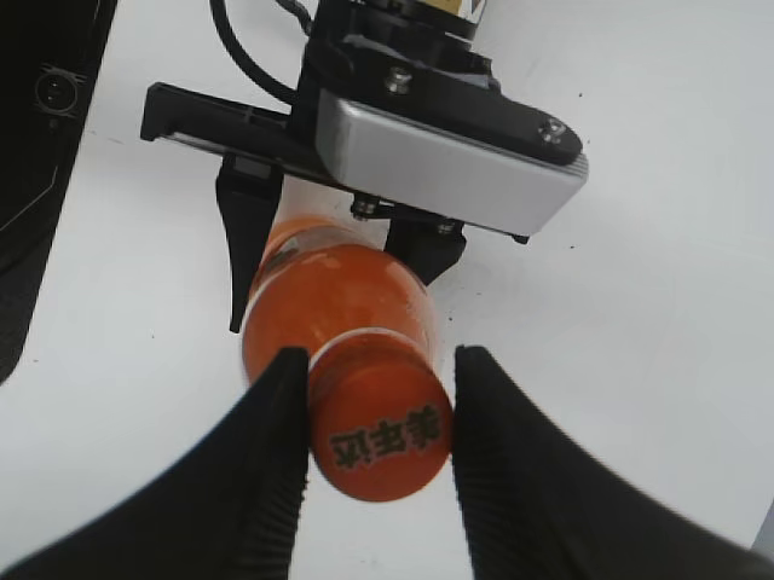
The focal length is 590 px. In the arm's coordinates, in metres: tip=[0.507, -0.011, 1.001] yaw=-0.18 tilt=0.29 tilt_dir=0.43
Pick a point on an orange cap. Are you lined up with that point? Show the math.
Orange cap: at (380, 407)
Where the gripper would land: (384, 392)
Gap right in the image ≈ -0.002 m
Gap up in the image ≈ 0.000 m
Image right, in the arm's axes = (cos(yaw), sin(yaw)) = (cos(-0.18), sin(-0.18)) = (0.984, -0.179)
Image up, in the arm's axes = (-sin(yaw), cos(yaw)) = (0.179, 0.984)
Move = gap right * image right + gap up * image up = -0.002 * (0.984, -0.179) + 0.000 * (0.179, 0.984) = (-0.002, 0.000) m
Goal = tip + move = (0.507, -0.011) + (-0.002, 0.000) = (0.505, -0.011) m
Distance to move = sqrt((-0.002)^2 + 0.000^2) = 0.002 m
Lined up (within 0.02 m)? 0.002 < 0.02, so yes
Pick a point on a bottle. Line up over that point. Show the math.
Bottle: at (334, 296)
Where the gripper would land: (384, 392)
Gap right in the image ≈ 0.000 m
Gap up in the image ≈ 0.004 m
Image right, in the arm's axes = (cos(yaw), sin(yaw)) = (cos(-0.18), sin(-0.18)) = (0.984, -0.179)
Image up, in the arm's axes = (-sin(yaw), cos(yaw)) = (0.179, 0.984)
Move = gap right * image right + gap up * image up = 0.000 * (0.984, -0.179) + 0.004 * (0.179, 0.984) = (0.001, 0.004) m
Goal = tip + move = (0.507, -0.011) + (0.001, 0.004) = (0.508, -0.007) m
Distance to move = sqrt(0.001^2 + 0.004^2) = 0.004 m
Lined up before moving (within 0.02 m)? 0.004 < 0.02, so yes
